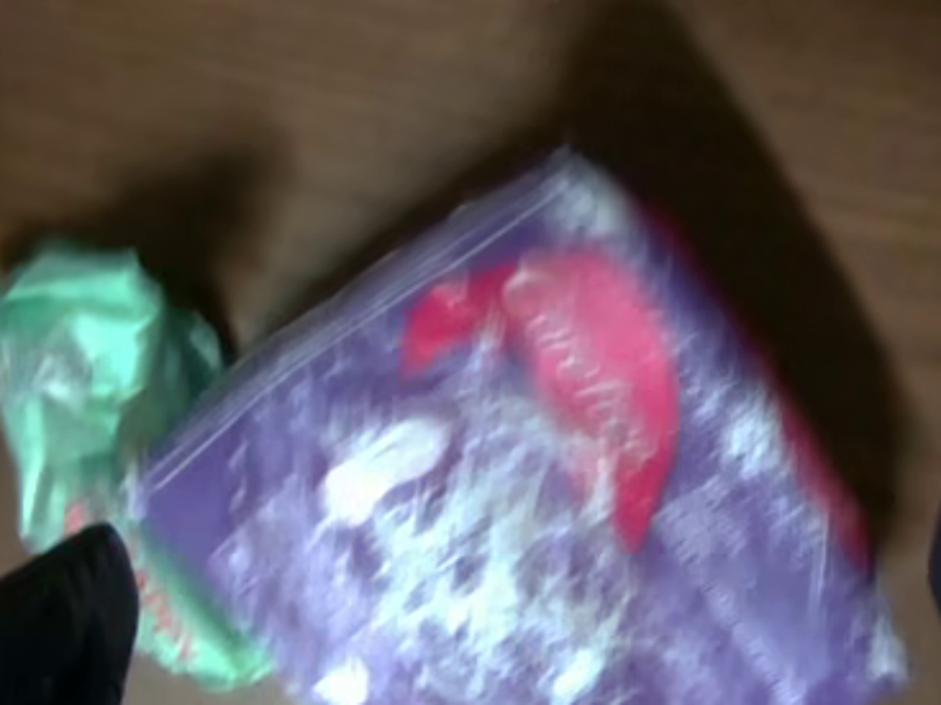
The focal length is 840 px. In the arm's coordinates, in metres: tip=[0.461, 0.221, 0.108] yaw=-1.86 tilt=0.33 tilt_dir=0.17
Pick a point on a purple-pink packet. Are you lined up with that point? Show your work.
Purple-pink packet: at (496, 496)
Going straight down, the gripper lands at: (552, 432)
Offset right in the image ≈ -0.010 m
Offset up in the image ≈ -0.011 m
Image right, in the arm's axes = (cos(yaw), sin(yaw)) = (cos(-1.86), sin(-1.86)) = (-0.285, -0.958)
Image up, in the arm's axes = (-sin(yaw), cos(yaw)) = (0.958, -0.285)
Move = offset right · image right + offset up · image up = -0.010 · (-0.285, -0.958) + (-0.011) · (0.958, -0.285) = (-0.008, 0.013) m
Target = tip + move = (0.461, 0.221) + (-0.008, 0.013) = (0.453, 0.234) m
Distance to move = √((-0.008)² + 0.013²) = 0.015 m
Lined up (within 0.02 m)? 0.015 < 0.02, so yes
